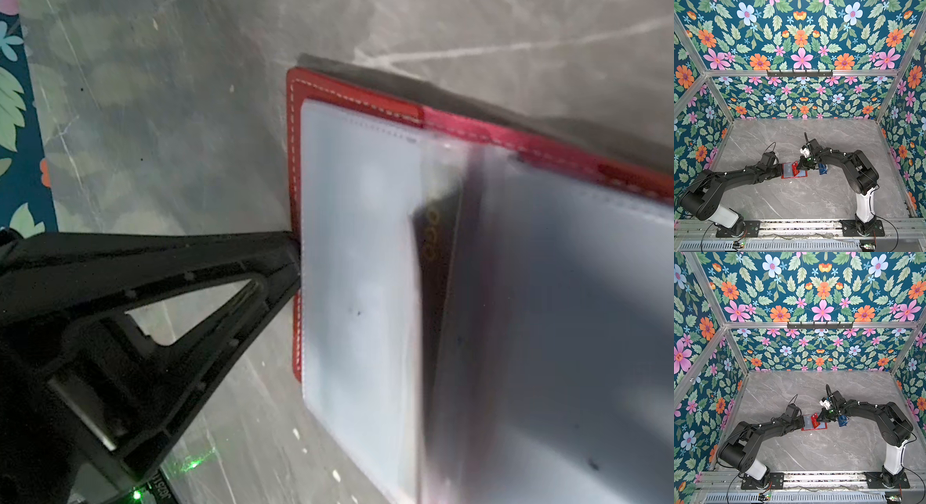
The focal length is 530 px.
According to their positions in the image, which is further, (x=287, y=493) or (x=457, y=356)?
(x=287, y=493)

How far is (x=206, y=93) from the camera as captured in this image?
21.1 cm

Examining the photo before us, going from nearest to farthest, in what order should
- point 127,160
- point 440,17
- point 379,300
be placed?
point 440,17 < point 379,300 < point 127,160

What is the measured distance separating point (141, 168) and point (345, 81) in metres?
0.195

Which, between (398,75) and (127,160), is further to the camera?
(127,160)

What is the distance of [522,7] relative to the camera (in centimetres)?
9.1

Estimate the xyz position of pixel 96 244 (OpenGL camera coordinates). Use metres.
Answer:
(-0.067, 0.002, -0.162)

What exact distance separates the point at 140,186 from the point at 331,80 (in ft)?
0.660

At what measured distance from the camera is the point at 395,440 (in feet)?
0.478

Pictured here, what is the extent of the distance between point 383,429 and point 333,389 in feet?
0.077

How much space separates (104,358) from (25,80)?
1.626 ft

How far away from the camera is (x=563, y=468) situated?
9.9cm

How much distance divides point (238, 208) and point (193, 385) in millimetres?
71

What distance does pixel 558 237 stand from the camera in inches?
3.52

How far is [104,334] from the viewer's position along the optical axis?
166 mm

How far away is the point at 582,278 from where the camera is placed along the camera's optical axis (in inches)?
3.43

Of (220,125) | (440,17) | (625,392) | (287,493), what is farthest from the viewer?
(287,493)

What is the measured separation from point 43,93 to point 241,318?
0.385 metres

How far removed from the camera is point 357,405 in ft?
0.518

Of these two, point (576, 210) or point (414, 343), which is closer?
point (576, 210)

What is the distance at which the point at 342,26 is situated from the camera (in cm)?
13.4

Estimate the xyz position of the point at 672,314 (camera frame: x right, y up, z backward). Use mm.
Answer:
(53, -9, -76)

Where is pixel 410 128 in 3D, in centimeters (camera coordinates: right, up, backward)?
(1.7, 2.6, -11.6)
